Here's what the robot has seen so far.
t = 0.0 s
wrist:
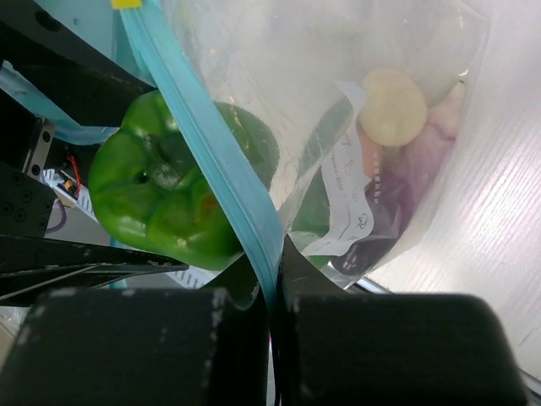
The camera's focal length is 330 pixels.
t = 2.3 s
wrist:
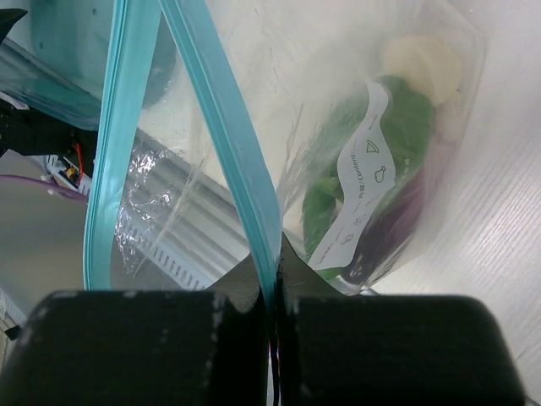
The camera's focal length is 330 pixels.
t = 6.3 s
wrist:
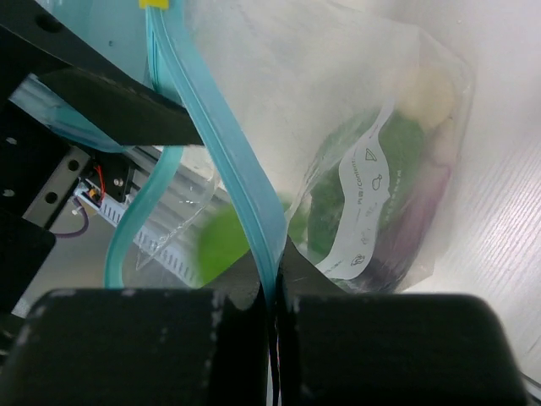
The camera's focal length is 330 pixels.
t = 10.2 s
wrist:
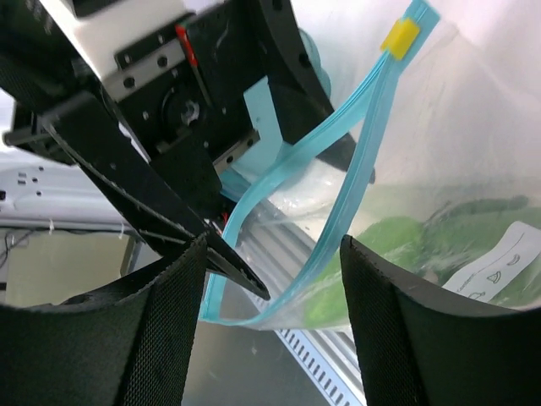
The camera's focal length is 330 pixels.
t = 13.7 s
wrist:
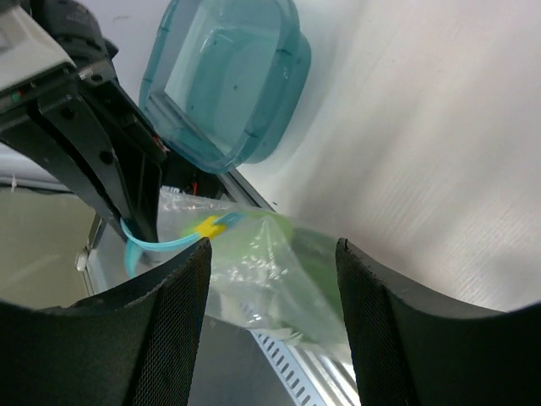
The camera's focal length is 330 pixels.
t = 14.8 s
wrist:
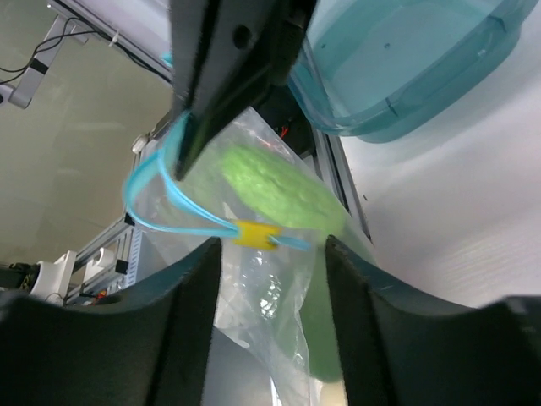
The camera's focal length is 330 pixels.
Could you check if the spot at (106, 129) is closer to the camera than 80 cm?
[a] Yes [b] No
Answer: [b] No
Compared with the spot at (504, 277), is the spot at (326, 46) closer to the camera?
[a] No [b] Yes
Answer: [a] No
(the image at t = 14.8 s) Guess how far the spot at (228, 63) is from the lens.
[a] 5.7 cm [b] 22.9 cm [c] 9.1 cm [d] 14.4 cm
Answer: [d] 14.4 cm
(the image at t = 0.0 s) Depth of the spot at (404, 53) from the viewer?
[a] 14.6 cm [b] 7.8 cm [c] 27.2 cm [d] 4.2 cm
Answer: [c] 27.2 cm
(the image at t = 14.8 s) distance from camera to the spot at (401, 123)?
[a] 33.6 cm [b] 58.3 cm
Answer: [a] 33.6 cm
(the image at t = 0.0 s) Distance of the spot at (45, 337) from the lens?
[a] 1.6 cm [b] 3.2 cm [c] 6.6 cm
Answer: [b] 3.2 cm
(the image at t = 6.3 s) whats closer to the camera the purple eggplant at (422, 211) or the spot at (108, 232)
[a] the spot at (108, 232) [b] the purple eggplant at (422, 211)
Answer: [b] the purple eggplant at (422, 211)
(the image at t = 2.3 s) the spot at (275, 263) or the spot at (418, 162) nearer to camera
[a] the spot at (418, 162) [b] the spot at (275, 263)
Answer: [b] the spot at (275, 263)
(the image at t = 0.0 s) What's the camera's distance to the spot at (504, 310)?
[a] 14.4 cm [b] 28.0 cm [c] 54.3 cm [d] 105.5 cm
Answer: [b] 28.0 cm
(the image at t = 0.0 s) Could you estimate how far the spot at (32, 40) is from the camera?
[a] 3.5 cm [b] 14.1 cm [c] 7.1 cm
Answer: [b] 14.1 cm
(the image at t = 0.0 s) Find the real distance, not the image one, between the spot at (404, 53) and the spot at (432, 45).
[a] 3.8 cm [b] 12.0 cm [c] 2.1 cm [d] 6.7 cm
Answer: [c] 2.1 cm
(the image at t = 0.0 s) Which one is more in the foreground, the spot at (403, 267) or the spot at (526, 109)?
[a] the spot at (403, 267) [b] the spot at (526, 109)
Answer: [b] the spot at (526, 109)
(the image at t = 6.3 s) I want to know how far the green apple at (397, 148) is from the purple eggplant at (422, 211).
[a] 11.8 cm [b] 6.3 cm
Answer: [b] 6.3 cm
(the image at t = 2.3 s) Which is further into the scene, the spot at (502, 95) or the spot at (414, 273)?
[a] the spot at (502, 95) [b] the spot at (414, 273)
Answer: [b] the spot at (414, 273)
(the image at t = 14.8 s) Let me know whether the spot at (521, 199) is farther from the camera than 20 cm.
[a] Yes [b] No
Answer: [a] Yes
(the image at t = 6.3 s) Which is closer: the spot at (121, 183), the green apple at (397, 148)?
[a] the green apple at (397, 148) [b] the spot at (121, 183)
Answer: [a] the green apple at (397, 148)
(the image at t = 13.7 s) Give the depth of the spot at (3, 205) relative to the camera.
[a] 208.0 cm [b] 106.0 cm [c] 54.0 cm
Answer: [b] 106.0 cm
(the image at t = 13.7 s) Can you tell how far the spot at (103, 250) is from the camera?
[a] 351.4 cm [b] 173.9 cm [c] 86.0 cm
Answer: [c] 86.0 cm
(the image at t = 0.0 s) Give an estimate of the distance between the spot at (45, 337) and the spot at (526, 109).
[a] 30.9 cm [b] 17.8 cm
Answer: [a] 30.9 cm
